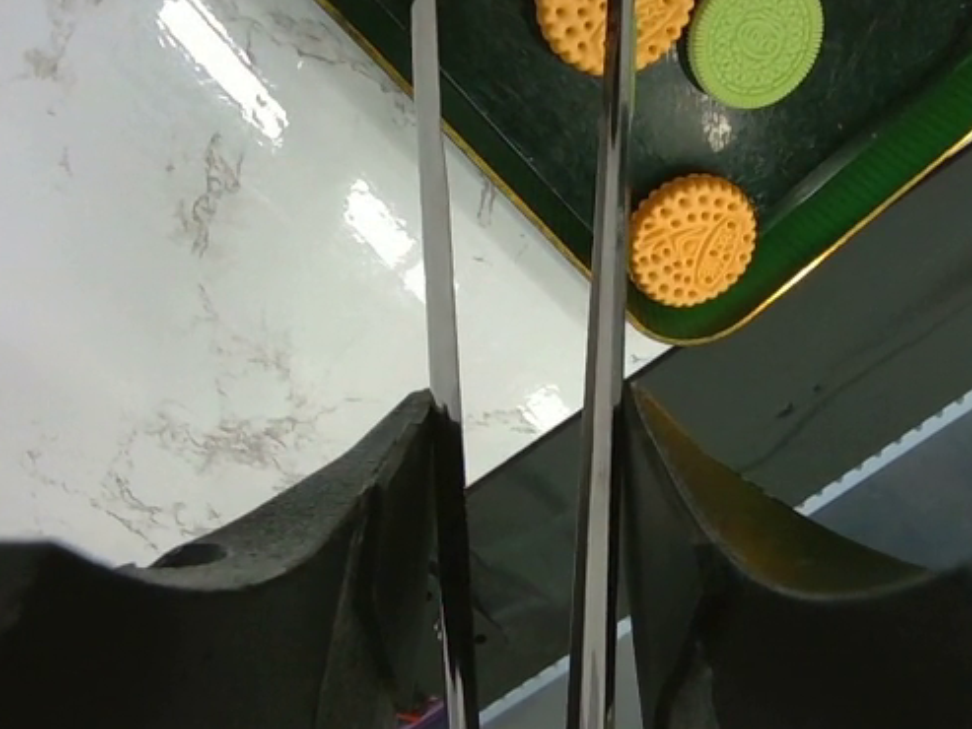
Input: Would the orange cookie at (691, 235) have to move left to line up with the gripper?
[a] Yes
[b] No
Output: a
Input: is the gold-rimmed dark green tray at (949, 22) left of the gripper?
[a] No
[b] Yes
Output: a
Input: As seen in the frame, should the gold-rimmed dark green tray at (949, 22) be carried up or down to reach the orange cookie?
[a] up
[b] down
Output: b
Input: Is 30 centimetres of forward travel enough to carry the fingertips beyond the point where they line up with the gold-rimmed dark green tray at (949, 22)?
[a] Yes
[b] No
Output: a
